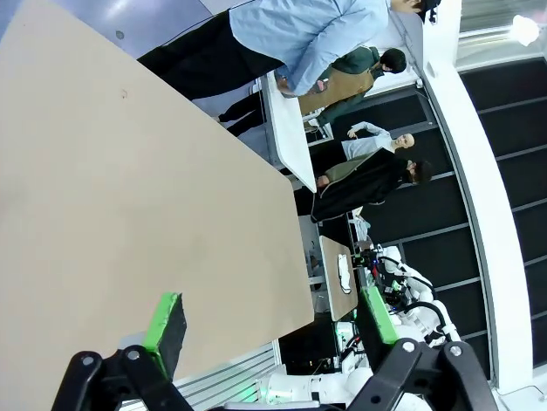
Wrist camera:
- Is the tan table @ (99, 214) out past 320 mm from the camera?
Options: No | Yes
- Yes
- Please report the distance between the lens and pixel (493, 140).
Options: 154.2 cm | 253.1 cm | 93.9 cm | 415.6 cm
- 415.6 cm
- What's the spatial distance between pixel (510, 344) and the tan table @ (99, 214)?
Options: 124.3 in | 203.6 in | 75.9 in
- 203.6 in
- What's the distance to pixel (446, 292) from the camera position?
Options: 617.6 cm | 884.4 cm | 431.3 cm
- 431.3 cm
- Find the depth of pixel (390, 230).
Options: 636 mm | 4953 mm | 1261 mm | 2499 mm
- 4953 mm
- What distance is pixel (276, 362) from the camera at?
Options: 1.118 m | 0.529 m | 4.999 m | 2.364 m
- 1.118 m
